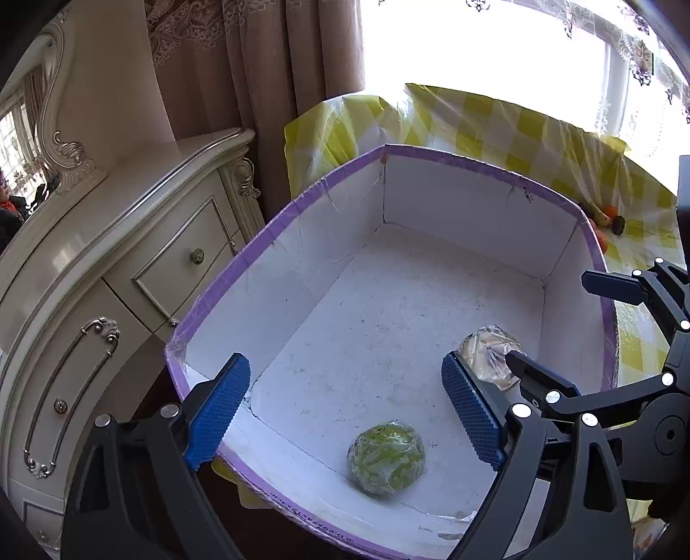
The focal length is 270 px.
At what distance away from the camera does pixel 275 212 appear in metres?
0.571

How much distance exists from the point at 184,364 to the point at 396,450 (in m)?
0.152

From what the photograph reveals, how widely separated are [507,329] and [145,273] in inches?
19.17

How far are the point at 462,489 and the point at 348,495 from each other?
0.318ft

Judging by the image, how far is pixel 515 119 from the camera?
0.361 metres

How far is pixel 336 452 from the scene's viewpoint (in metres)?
0.187

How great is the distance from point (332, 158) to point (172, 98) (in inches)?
26.37

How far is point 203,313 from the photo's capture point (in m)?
0.153

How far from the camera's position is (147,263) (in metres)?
0.317

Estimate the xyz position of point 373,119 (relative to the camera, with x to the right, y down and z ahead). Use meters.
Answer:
(0.034, -0.215, 0.293)

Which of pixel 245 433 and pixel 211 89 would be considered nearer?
pixel 245 433

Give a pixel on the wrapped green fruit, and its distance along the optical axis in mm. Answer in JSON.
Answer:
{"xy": [387, 458], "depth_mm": 156}

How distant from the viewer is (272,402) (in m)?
0.218

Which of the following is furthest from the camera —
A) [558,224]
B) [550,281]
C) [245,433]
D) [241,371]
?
[550,281]

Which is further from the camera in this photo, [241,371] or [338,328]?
[338,328]

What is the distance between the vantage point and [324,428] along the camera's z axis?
7.93 inches

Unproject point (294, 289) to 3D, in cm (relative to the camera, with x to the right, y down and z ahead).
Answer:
(-4.9, 0.3, 24.6)

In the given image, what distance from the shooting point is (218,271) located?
485 millimetres
